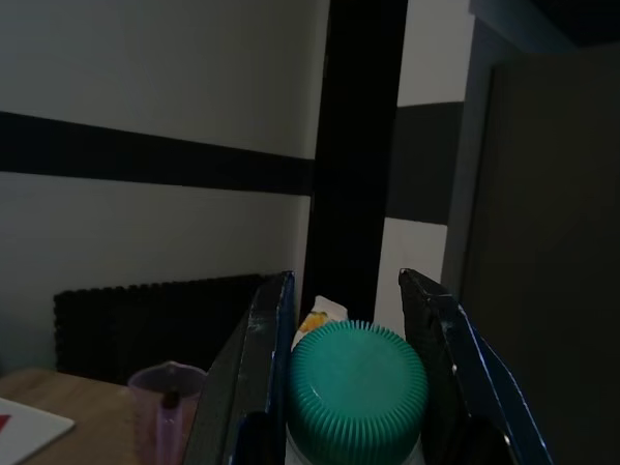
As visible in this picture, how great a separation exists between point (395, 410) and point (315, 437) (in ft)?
0.049

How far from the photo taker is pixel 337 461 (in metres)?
0.070

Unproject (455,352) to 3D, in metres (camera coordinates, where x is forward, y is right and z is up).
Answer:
(0.072, 0.026, -0.021)

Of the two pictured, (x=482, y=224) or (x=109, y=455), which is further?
(x=482, y=224)

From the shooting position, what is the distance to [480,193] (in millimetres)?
922

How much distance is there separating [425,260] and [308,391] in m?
0.888

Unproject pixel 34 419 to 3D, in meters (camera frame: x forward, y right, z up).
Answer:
(0.572, -0.383, -0.260)

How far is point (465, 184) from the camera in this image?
905mm

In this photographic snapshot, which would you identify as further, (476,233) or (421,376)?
(476,233)

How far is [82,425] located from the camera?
0.575 metres

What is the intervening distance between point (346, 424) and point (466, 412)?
20 mm

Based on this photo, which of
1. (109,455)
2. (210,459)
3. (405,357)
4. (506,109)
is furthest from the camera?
(506,109)

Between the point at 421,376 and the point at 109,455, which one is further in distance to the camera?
the point at 109,455

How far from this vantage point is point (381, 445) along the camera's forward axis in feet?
0.228

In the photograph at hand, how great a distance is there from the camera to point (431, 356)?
8.1 cm

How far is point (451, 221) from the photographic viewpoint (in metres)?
0.890

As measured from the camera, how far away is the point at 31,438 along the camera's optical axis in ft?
1.764

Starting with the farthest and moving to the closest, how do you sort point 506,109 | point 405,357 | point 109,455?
1. point 506,109
2. point 109,455
3. point 405,357

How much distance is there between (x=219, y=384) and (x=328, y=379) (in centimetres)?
2.0

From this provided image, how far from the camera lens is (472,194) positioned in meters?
0.926

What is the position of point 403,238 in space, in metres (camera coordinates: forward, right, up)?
(0.980, 0.221, -0.014)

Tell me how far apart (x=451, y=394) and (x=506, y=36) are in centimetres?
110.2

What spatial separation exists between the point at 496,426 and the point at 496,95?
0.982m
